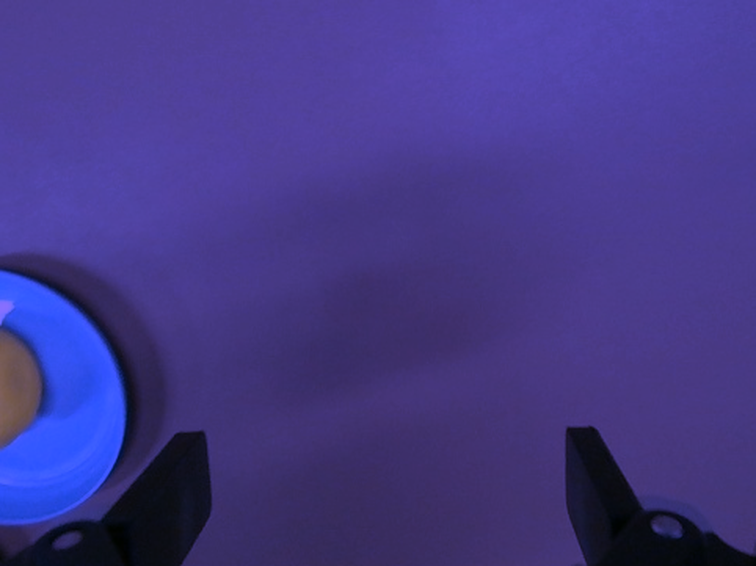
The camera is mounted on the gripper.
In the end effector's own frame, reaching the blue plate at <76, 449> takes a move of 25.6 centimetres left, 15.2 centimetres down and 28.3 centimetres forward.
